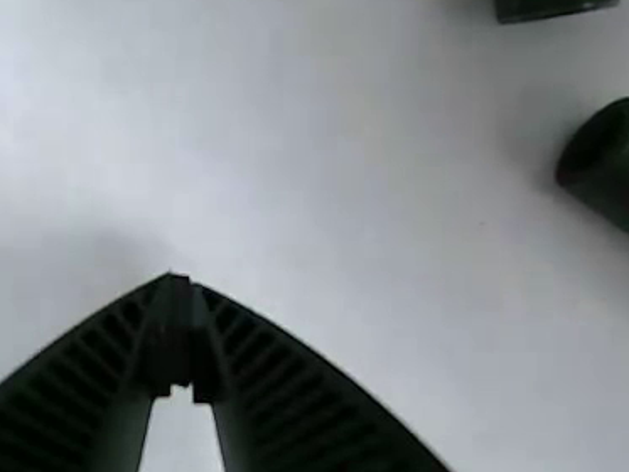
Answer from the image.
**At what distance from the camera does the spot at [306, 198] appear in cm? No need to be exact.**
14

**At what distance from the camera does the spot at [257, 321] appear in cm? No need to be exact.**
12

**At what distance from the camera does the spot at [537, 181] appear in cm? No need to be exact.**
14

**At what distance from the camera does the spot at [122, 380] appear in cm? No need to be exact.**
10

